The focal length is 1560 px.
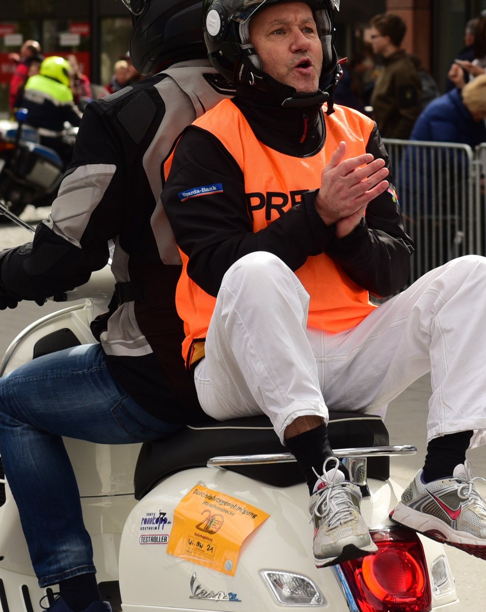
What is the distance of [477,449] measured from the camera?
6944 mm

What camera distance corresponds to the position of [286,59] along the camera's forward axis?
328 centimetres

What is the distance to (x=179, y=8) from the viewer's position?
11.9 ft

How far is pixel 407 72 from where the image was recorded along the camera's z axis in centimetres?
1174

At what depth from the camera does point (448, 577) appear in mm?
3079

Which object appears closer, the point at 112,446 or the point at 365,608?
the point at 365,608

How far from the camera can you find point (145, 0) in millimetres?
3655

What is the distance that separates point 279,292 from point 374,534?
0.50 meters

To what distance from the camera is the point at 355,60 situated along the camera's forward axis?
49.1 feet

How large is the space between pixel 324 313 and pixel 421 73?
10.8 metres

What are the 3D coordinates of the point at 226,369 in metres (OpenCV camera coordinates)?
(-0.03, 0.12, 3.04)

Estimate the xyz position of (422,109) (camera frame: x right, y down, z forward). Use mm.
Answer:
(1391, -1522, 12105)

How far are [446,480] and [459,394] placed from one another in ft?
0.54

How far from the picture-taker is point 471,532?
290 cm

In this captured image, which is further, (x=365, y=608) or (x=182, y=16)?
(x=182, y=16)

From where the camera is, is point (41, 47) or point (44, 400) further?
point (41, 47)

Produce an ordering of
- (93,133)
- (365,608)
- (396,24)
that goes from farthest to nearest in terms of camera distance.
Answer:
(396,24), (93,133), (365,608)

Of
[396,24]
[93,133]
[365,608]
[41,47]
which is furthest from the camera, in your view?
[41,47]

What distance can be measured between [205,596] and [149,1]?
4.75ft

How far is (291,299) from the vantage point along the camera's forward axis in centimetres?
289

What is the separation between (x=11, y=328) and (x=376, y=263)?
7.52 m

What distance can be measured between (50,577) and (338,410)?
0.87m

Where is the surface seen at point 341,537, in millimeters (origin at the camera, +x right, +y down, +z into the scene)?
(174, 407, 2748)
